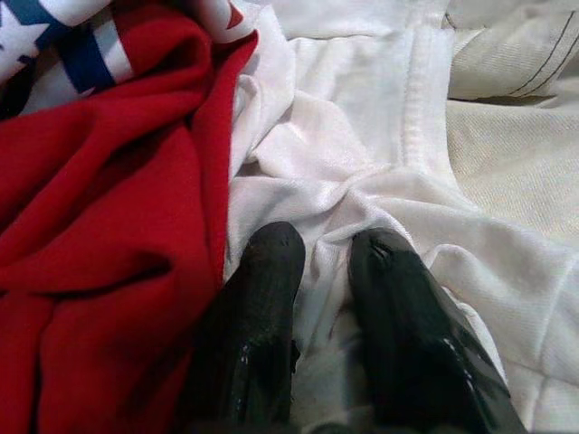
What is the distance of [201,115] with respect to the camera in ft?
0.313

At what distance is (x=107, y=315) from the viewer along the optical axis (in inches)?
2.85

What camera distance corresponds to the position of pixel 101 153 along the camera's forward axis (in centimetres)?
7.7

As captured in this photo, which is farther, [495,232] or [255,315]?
[495,232]

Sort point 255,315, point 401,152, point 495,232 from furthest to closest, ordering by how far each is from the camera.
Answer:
point 401,152, point 495,232, point 255,315

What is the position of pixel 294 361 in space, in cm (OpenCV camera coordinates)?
(0.1, 3.2, 8.4)

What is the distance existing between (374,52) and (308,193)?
7.5cm

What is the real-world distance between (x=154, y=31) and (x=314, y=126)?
0.061 meters

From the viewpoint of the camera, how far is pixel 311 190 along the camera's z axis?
0.106 m

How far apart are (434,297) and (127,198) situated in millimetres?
65

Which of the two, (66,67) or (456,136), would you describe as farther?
(456,136)

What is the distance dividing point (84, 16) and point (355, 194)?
7.8cm

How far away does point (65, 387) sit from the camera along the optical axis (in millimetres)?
69

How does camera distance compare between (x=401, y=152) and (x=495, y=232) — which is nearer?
(x=495, y=232)

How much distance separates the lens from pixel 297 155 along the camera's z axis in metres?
0.119

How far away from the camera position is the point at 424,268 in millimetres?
78

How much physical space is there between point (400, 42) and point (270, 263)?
0.114 meters

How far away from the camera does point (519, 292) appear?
0.084m

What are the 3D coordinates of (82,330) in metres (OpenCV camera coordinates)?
(-0.040, 0.022, 0.072)

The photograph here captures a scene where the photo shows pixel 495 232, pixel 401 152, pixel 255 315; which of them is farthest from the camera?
pixel 401 152

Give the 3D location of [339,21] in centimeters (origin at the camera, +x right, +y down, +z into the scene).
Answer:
(2.1, -8.2, 15.3)

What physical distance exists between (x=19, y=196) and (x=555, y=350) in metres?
0.112

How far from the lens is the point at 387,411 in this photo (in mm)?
69
